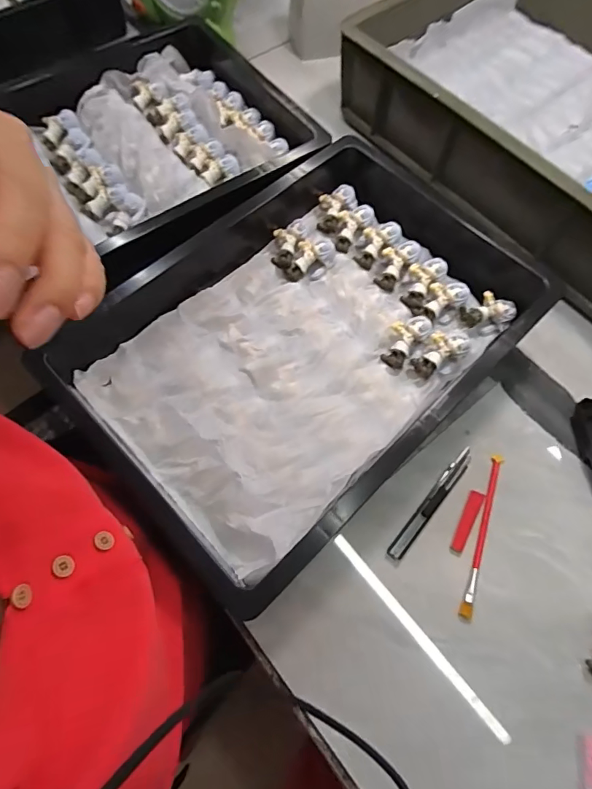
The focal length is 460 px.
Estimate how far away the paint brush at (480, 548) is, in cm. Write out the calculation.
Edge pixels: (497, 456), (464, 620)
Physical size across the line of sight: about 16.6 cm
Size in the image = sqrt((497 - 464)^2 + (620 - 456)^2) = 167 px
Depth = focal length * physical size / size in the image = 460 * 16.6 / 167 = 45.7 cm
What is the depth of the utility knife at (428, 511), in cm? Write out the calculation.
Edge pixels: (469, 448), (390, 559)
Physical size across the line of sight: about 13.8 cm
Size in the image = sqrt((469 - 390)^2 + (559 - 448)^2) = 136 px
Depth = focal length * physical size / size in the image = 460 * 13.8 / 136 = 46.7 cm
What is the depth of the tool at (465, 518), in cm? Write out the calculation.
Edge pixels: (479, 491), (453, 553)
Physical size across the line of sight: about 6.7 cm
Size in the image = sqrt((479 - 453)^2 + (553 - 491)^2) = 67 px
Depth = focal length * physical size / size in the image = 460 * 6.7 / 67 = 46.0 cm
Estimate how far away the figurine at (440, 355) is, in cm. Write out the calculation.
Edge pixels: (410, 369), (467, 334)
Physical size across the line of sight: about 7.0 cm
Size in the image = sqrt((467 - 410)^2 + (369 - 334)^2) = 67 px
Depth = focal length * physical size / size in the image = 460 * 7.0 / 67 = 48.1 cm
